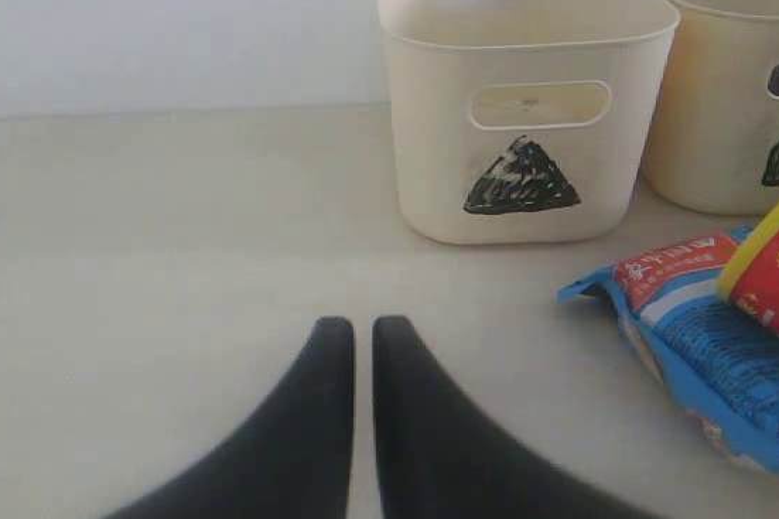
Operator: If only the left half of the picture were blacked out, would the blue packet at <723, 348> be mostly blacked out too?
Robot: no
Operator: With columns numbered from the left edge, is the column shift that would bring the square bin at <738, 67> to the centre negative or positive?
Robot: negative
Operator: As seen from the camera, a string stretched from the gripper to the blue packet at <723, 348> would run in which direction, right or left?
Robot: right
